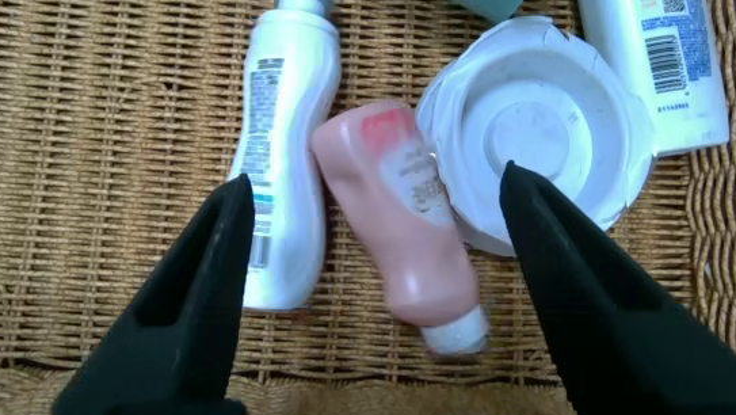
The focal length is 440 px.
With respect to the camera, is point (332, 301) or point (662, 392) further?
point (332, 301)

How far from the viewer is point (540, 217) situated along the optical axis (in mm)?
99

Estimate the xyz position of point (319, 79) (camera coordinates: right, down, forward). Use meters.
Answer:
(-0.020, -0.053, 0.180)

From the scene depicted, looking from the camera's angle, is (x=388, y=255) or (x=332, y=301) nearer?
(x=388, y=255)

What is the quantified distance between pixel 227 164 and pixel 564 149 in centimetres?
15.6

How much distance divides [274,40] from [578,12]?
0.159 meters

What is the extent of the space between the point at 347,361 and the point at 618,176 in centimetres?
14.6

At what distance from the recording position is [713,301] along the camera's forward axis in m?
0.218

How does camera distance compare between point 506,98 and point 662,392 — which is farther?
point 506,98

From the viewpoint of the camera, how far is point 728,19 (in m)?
0.216

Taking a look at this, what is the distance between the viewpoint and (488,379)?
215 mm

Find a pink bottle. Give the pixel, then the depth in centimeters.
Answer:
(407,228), 17.4 centimeters

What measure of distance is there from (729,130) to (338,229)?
0.188 meters

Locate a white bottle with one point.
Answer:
(282, 160)

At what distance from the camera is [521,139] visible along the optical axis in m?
0.202

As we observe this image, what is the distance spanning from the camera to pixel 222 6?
8.13 inches

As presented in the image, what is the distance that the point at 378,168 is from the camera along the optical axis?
172mm

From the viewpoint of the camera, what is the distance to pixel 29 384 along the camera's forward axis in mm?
169

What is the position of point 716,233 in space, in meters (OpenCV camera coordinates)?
(0.166, 0.012, 0.218)
